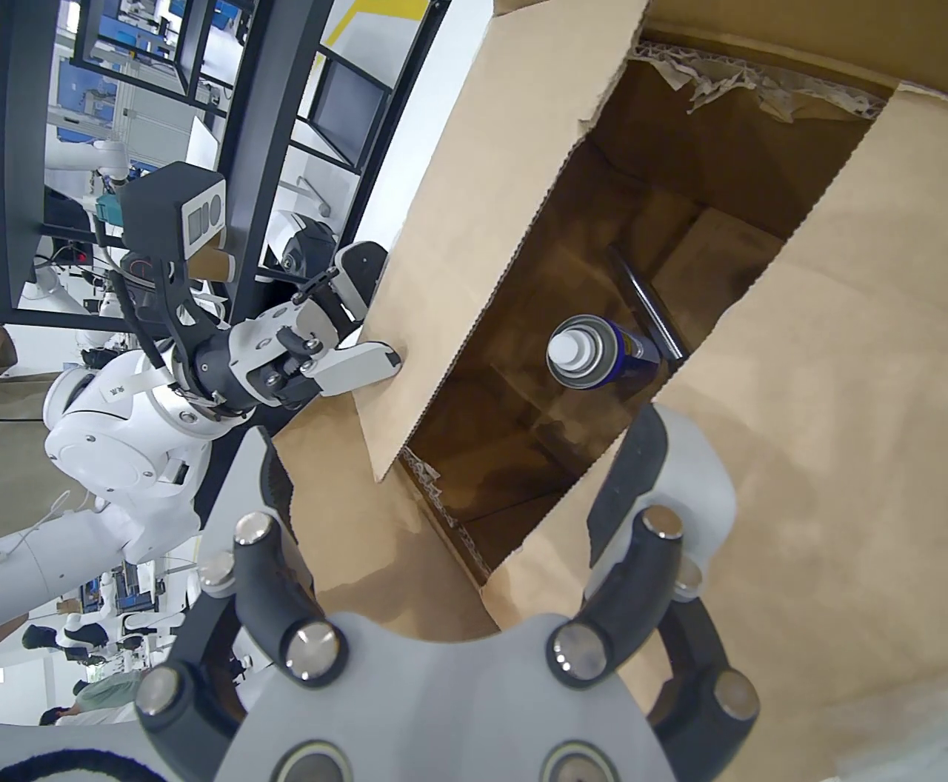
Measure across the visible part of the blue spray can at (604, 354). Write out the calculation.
Real span: about 3.6 cm
Edges: (604, 318), (604, 385)
Span in the image = 385 - 318 = 67 px
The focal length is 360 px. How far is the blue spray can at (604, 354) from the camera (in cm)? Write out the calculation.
Depth = focal length * real span / span in the image = 360 * 3.6 / 67 = 19.3 cm
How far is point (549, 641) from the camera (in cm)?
6.1
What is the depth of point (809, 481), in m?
0.090
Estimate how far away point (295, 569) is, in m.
0.076
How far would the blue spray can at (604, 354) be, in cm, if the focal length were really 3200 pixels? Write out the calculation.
Depth = focal length * real span / span in the image = 3200 * 3.6 / 67 = 171.9 cm
